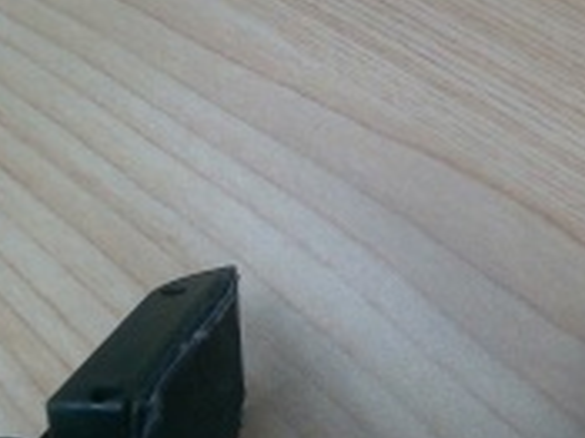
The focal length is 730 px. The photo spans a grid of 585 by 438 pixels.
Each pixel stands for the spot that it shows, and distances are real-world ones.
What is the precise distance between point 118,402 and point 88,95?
9.4 centimetres

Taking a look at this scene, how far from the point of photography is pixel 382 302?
113mm

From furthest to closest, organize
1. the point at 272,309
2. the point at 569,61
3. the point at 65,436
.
1. the point at 569,61
2. the point at 272,309
3. the point at 65,436

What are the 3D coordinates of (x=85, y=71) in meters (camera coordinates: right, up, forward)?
(-0.039, 0.028, 0.149)

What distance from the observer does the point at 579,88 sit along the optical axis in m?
0.133

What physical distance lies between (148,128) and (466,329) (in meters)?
0.069

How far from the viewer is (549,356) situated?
0.105m

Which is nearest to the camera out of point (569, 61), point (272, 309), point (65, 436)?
point (65, 436)

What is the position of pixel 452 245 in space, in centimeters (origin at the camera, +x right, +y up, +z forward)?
(2.7, -0.4, 11.7)

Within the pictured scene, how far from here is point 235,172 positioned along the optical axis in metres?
0.131

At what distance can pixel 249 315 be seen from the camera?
0.377ft

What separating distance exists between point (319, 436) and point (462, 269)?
3.5 cm

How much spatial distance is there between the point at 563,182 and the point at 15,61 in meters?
0.107

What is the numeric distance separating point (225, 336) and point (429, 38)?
0.084 meters

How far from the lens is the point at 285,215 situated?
125 millimetres

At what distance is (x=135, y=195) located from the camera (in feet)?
0.428

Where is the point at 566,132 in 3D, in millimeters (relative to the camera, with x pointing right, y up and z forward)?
(50, 16, 128)

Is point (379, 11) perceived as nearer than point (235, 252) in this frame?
No

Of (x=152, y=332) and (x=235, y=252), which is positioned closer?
(x=152, y=332)

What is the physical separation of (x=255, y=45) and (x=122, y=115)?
0.096ft

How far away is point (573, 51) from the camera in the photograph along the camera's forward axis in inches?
5.45

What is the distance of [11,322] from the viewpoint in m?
0.119

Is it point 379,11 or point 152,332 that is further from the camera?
point 379,11
